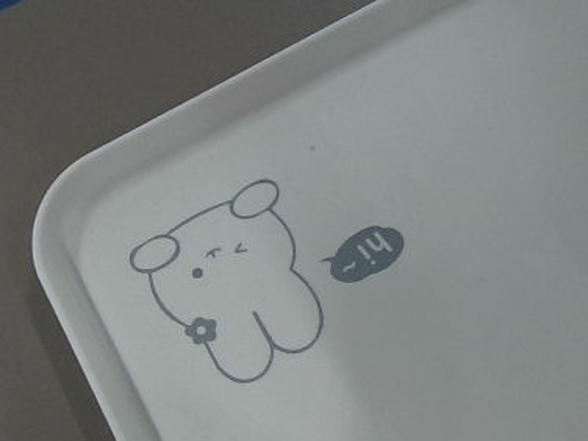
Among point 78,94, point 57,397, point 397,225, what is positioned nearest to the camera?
point 57,397

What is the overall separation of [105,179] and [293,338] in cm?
9.1

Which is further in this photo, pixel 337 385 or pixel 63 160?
pixel 63 160

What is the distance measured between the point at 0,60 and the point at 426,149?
171 millimetres

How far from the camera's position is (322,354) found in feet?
0.81

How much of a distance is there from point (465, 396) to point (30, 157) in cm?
18.0

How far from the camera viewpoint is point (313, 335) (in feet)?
0.82

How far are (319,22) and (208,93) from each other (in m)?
0.06

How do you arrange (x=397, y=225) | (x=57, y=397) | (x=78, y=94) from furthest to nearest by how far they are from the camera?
(x=78, y=94), (x=397, y=225), (x=57, y=397)

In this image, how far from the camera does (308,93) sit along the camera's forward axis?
28.1 centimetres

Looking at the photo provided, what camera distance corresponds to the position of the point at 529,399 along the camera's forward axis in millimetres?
242

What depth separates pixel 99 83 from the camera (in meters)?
0.28

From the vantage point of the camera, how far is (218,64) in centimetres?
28.7

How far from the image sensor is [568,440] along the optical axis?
23.7 cm

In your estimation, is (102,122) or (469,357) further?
(102,122)

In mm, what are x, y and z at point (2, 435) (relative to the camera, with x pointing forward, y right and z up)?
(237, -99, -73)

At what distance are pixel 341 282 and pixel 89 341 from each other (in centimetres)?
9.0

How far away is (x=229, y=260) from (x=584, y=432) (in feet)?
0.42

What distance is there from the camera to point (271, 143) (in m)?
0.27

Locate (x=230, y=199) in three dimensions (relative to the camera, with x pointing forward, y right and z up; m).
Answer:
(0.266, -0.023, 0.008)

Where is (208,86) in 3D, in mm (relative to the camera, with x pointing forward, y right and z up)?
(284, -33, 52)

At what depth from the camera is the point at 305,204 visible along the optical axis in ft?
0.87

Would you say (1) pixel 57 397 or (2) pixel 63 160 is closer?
(1) pixel 57 397
